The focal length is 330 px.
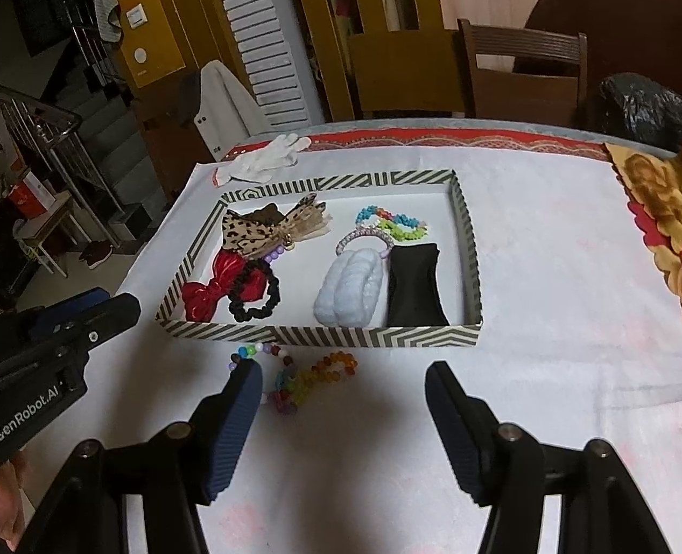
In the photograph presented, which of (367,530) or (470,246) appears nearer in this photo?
(367,530)

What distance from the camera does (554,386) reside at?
0.226 m

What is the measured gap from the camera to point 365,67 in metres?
0.876

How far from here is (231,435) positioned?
3.30 inches

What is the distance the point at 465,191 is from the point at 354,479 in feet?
1.195

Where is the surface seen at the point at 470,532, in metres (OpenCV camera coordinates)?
(0.093, 0.183, 0.171)

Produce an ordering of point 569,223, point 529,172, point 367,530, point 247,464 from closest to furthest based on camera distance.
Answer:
point 367,530 → point 247,464 → point 569,223 → point 529,172

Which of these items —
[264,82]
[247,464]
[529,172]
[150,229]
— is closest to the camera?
[247,464]

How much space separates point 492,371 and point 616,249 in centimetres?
23.8

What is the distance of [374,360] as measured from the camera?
0.281 m

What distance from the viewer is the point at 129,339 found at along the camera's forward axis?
358 millimetres

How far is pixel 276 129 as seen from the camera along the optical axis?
1171 millimetres

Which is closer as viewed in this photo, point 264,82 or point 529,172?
point 529,172

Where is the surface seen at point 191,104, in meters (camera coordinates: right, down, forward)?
(-0.509, -0.591, 0.934)

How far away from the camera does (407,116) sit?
987 mm

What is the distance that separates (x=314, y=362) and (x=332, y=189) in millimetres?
239

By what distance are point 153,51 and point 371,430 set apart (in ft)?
4.422

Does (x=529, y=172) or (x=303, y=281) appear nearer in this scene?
(x=303, y=281)

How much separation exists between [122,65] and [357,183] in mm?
1258

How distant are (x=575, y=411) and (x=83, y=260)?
2.894m

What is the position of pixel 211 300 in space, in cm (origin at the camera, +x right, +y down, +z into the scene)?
(-14.6, 2.6, 35.0)

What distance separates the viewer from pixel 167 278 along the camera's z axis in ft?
1.373

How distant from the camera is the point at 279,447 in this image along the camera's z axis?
0.245 meters
